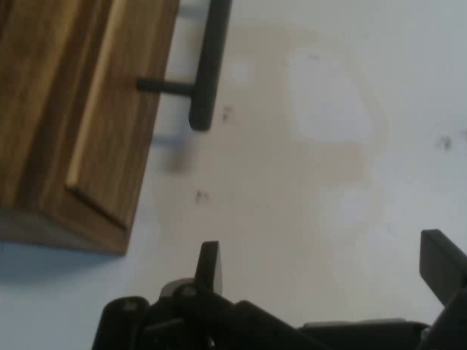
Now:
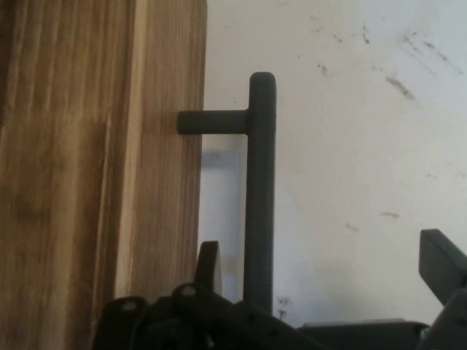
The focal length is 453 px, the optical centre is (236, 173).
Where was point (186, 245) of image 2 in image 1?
[162, 44]
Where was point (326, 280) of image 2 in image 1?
[263, 97]
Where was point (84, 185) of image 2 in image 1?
out of view
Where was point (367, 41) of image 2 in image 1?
out of view
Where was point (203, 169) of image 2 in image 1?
[181, 17]
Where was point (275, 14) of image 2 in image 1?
out of view
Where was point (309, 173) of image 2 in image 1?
[261, 27]
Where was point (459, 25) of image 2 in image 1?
out of view
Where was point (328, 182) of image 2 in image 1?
[274, 34]
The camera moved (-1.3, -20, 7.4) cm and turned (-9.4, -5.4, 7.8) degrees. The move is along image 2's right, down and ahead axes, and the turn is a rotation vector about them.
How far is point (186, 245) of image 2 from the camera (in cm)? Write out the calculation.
In image 1: (162, 44)
Lens distortion: small
Without the rotation = (162, 44) rotated by (9.4, 5.4, -7.8) degrees = (179, -29)
Shift in y = -29 - 245 = -274 px
Pixels from centre = -29 - 173 = -202 px
Depth = (focal length × move down - pixels from centre × move ahead) / shift = (453 × (-20) - (-202) × 7.4) / (-274) = (-9060 - (-1494.8)) / (-274) = -7565.2 / (-274) = 27.6 cm
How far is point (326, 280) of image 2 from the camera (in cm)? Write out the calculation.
In image 1: (263, 97)
Lens distortion: small
Without the rotation = (263, 97) rotated by (9.4, 5.4, -7.8) degrees = (292, 11)
Shift in y = 11 - 280 = -269 px
Pixels from centre = 11 - 173 = -162 px
Depth = (focal length × move down - pixels from centre × move ahead) / shift = (453 × (-20) - (-162) × 7.4) / (-269) = (-9060 - (-1198.8)) / (-269) = -7861.2 / (-269) = 29.2 cm
